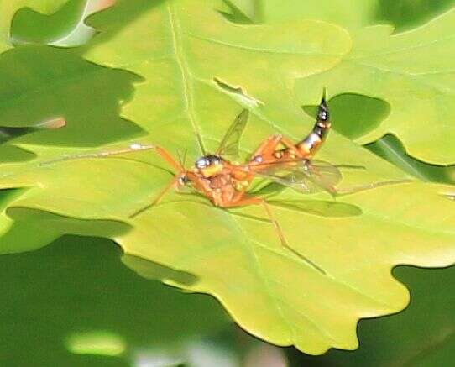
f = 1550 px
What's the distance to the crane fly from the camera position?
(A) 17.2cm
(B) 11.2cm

A

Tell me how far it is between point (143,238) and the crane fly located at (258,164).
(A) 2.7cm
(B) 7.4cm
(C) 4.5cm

A

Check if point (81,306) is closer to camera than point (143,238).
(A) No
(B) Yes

A

